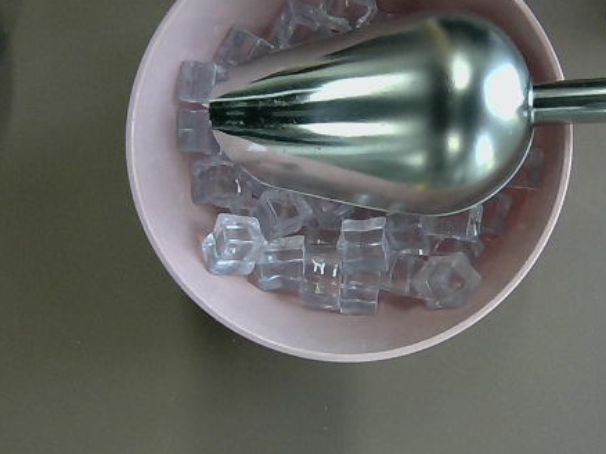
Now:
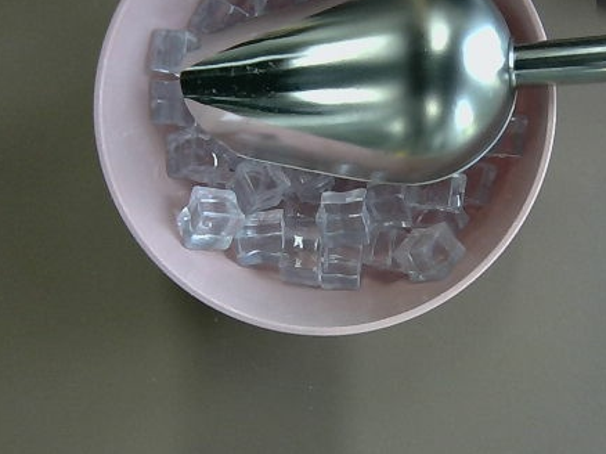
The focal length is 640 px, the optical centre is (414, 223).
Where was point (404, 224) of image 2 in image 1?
[421, 252]
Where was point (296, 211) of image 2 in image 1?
[317, 237]
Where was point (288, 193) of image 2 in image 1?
[309, 219]
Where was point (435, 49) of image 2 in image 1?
[457, 87]
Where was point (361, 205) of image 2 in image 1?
[381, 233]
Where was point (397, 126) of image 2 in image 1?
[418, 160]
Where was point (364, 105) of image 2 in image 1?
[386, 139]
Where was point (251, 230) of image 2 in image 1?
[272, 255]
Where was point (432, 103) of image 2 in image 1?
[453, 139]
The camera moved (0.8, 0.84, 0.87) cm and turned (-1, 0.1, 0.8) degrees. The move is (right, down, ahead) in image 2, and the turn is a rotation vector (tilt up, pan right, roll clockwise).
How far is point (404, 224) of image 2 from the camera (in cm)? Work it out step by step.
Same point in image 1: (421, 252)
Lens distortion: small
With the camera's turn undone = (421, 252) rotated by (1, -0.1, -0.8) degrees = (420, 241)
Parallax in y = 241 - 224 = 17 px
Pixels from centre = 241 - 223 = 18 px
Depth = (focal length * move down - pixels from centre * move ahead) / parallax = (640 * 0.84 - 18 * 0.87) / 17 = (537.6 - 15.66) / 17 = 521.94 / 17 = 30.7 cm
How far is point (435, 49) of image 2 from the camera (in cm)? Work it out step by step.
Same point in image 1: (457, 87)
Lens distortion: small
With the camera's turn undone = (457, 87) rotated by (1, -0.1, -0.8) degrees = (454, 75)
Parallax in y = 75 - 49 = 26 px
Pixels from centre = 75 - 223 = -148 px
Depth = (focal length * move down - pixels from centre * move ahead) / parallax = (640 * 0.84 - (-148) * 0.87) / 26 = (537.6 - (-128.76)) / 26 = 666.36 / 26 = 25.6 cm
